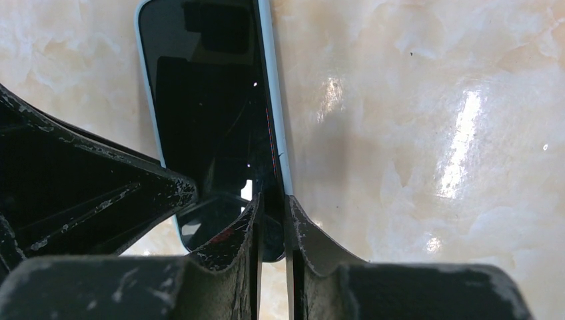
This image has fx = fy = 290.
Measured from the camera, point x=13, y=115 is 9 centimetres away.
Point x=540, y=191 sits 13 centimetres from the camera.
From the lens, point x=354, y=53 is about 14 centimetres away.
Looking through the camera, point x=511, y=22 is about 12 centimetres away.
